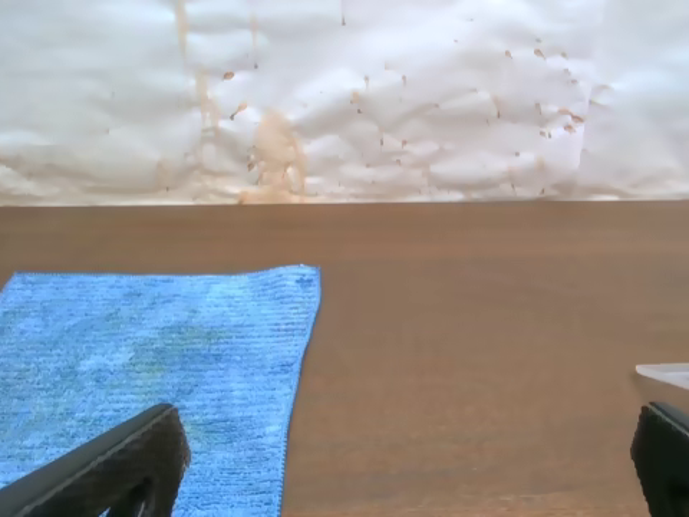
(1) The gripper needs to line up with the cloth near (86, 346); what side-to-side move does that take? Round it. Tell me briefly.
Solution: 0.26 m to the left, more or less.
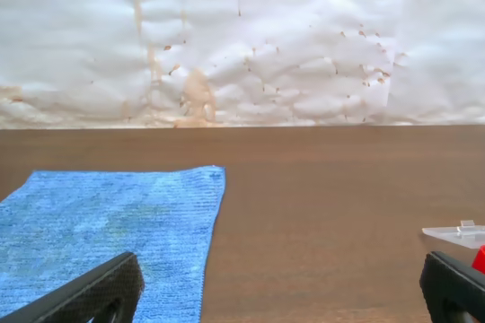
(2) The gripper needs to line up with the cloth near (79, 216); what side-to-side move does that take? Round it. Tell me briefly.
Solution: 0.26 m to the left, more or less.
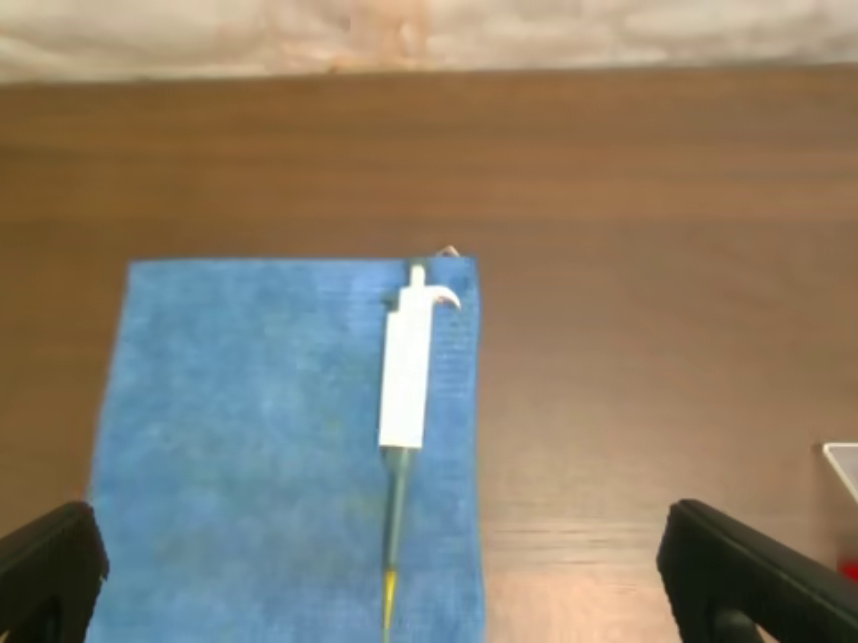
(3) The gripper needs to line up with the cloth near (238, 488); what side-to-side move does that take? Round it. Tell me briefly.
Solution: 0.11 m to the left, more or less.
